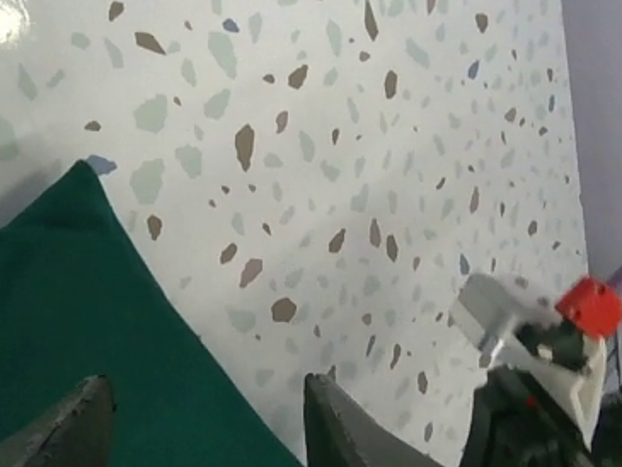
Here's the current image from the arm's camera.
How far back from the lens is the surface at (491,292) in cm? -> around 29.4 cm
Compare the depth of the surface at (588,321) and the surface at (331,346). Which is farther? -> the surface at (331,346)
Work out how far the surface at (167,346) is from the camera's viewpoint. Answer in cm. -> around 27.9 cm
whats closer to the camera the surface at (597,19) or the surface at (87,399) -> the surface at (87,399)
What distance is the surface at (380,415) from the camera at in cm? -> around 48.7 cm
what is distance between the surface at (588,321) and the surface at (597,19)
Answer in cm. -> around 48.5 cm
